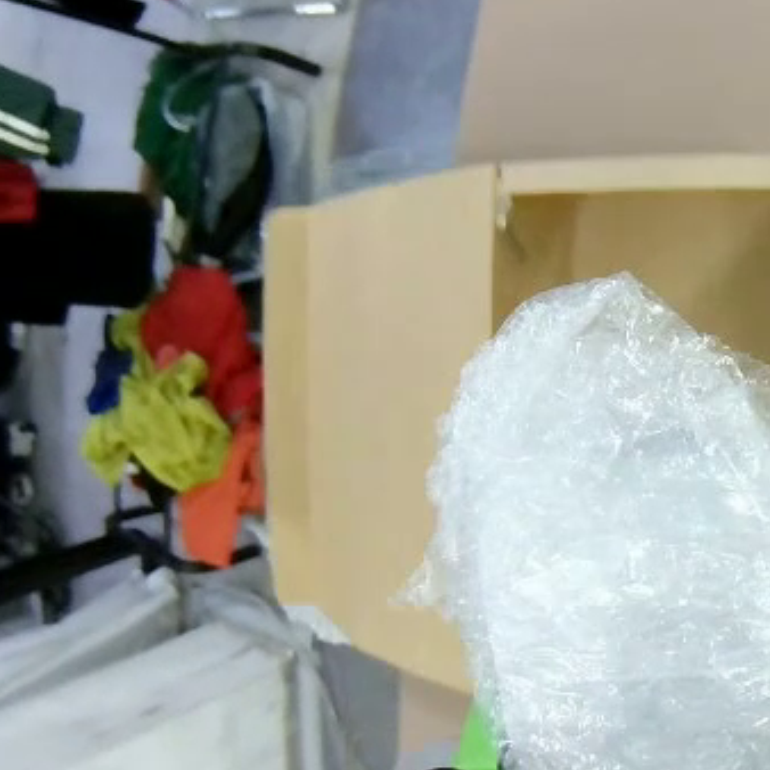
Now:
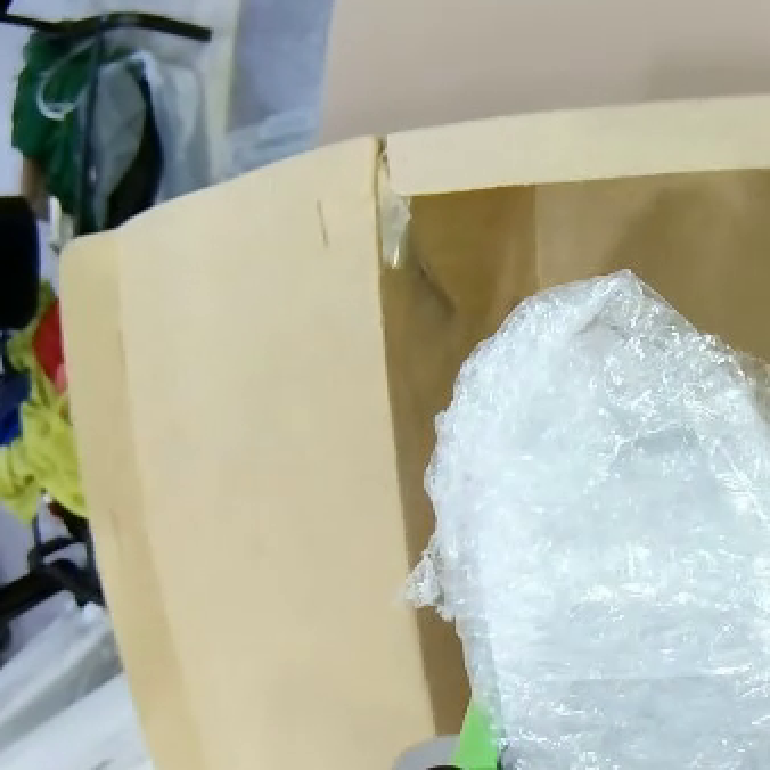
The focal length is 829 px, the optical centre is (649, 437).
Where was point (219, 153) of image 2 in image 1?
[323, 177]
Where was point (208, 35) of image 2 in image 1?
[318, 71]
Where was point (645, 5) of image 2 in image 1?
[647, 104]
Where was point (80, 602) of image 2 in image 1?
[147, 569]
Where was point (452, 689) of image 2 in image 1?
hidden
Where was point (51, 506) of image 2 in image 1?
[134, 476]
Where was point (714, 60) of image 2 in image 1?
[683, 138]
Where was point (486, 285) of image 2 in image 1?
[543, 255]
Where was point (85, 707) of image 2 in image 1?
[144, 658]
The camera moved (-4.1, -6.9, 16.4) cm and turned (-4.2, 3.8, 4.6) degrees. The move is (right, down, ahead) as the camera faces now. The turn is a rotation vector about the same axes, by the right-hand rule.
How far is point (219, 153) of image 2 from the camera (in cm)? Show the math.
Match in image 1: (323, 177)
Lens distortion: too large to triangulate
Depth by eye ≈ 124.6 cm
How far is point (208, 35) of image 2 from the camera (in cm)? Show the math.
Match in image 1: (318, 71)
Lens distortion: too large to triangulate
Depth by eye ≈ 120.3 cm
